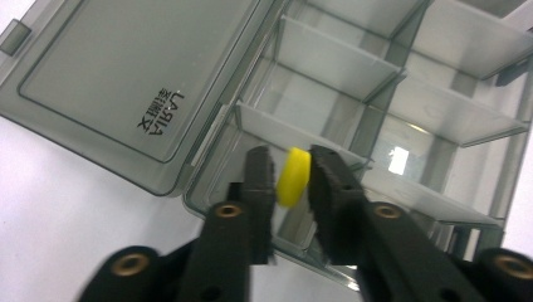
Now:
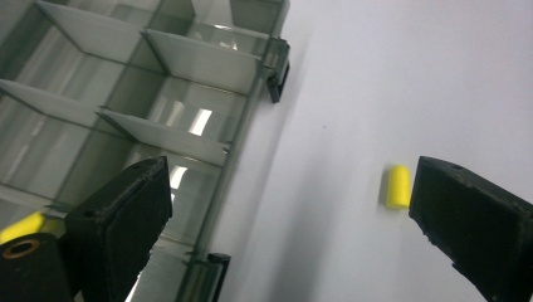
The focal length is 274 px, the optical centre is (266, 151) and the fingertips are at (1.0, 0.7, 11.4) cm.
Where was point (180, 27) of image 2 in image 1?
out of view
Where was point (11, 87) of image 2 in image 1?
[303, 30]
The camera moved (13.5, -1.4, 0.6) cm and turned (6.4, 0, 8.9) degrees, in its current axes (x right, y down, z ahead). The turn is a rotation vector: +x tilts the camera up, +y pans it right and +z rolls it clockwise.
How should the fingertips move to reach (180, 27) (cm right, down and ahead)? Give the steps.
In image 1: out of view, so can't triangulate
Estimated depth ≈ 17.6 cm
Right of the camera = (x - centre x) × depth / focal length = (180 - 266) × 17.6 / 274 = -5.5 cm
Down from the camera = (y - centre y) × depth / focal length = (27 - 151) × 17.6 / 274 = -8.0 cm
From the fingertips = (right, down, depth) - fingertips = (-5.5, -8.0, 17.6) - (1.0, 0.7, 11.4) = (-6.5, -8.7, 6.2) cm
If I closed now, would that point be between the fingertips? no
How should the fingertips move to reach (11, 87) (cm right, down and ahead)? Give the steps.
In image 1: (303, 30)
Lens distortion: small
With the camera's turn undone = (303, 30) rotated by (-6.4, 0, -8.9) degrees = (285, 61)
Disparity in x = 285 - 11 = 274 px
Pixels from centre = 285 - 266 = 19 px
Depth = (focal length × move right - pixels from centre × move ahead) / disparity = (274 × 13.5 - 19 × 0.6) / 274 = (3699 - 11.4) / 274 = 3687.6 / 274 = 13.5 cm
Right of the camera = (x - centre x) × depth / focal length = (11 - 266) × 13.5 / 274 = -12.6 cm
Down from the camera = (y - centre y) × depth / focal length = (87 - 151) × 13.5 / 274 = -3.2 cm
From the fingertips = (right, down, depth) - fingertips = (-12.6, -3.2, 13.5) - (1.0, 0.7, 11.4) = (-13.6, -3.9, 2.1) cm
If I closed now, would that point be between the fingertips? no
